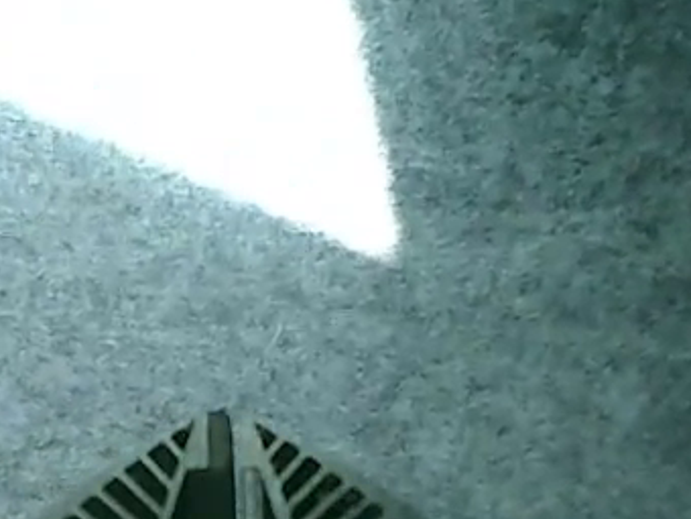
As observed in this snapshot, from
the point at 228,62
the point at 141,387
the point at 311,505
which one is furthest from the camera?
the point at 141,387

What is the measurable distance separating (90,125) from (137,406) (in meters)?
0.067

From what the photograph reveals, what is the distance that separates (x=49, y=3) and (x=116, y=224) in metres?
0.047

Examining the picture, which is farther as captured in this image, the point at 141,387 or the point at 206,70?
the point at 141,387

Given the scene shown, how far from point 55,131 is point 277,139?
0.047 meters

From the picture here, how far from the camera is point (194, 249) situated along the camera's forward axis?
0.658 feet

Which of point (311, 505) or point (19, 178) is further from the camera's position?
point (19, 178)

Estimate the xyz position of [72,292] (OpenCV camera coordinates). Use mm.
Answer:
(-61, 7, 203)

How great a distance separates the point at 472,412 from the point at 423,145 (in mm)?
65

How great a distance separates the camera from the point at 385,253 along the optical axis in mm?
203

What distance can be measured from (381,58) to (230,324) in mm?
67

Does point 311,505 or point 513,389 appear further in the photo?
point 513,389

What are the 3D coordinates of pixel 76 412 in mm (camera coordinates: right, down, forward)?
(-64, 36, 213)

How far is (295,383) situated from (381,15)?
0.084m

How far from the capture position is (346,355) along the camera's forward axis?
211 mm

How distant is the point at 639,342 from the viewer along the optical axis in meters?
0.213

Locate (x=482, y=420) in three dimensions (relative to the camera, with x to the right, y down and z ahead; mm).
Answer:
(32, 38, 218)

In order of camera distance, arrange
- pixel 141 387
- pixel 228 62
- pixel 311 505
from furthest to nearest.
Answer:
1. pixel 141 387
2. pixel 228 62
3. pixel 311 505

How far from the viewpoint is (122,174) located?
0.194 meters

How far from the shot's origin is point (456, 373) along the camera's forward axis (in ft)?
0.704

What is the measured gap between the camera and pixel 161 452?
0.402 feet

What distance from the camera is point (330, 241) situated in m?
0.202

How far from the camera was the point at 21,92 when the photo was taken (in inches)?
7.37
